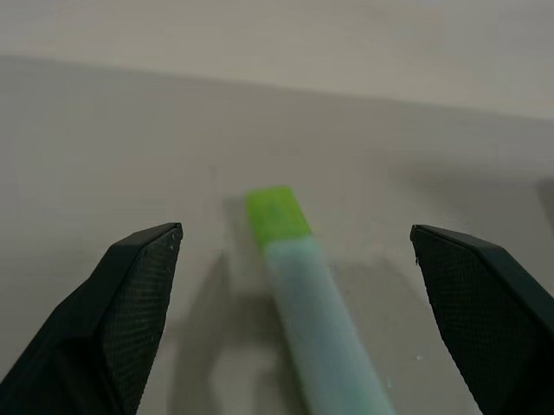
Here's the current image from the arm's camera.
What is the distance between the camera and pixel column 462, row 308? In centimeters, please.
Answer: 7.7 cm.
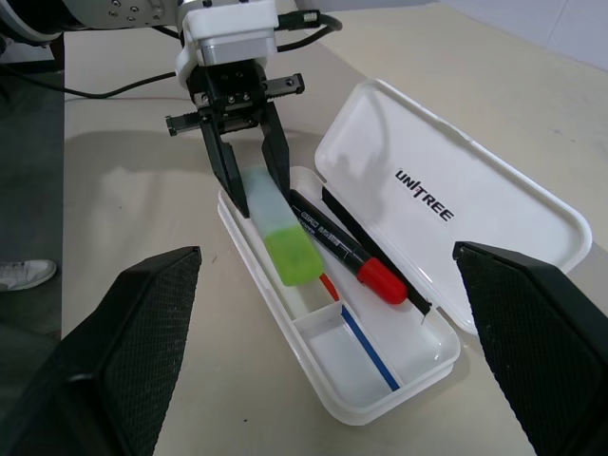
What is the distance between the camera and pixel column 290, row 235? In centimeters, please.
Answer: 23.6 cm.
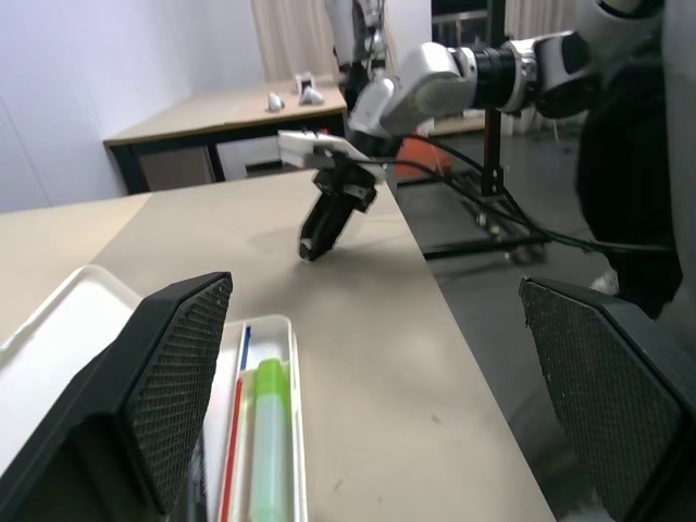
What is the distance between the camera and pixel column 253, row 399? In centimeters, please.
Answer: 28.7 cm.
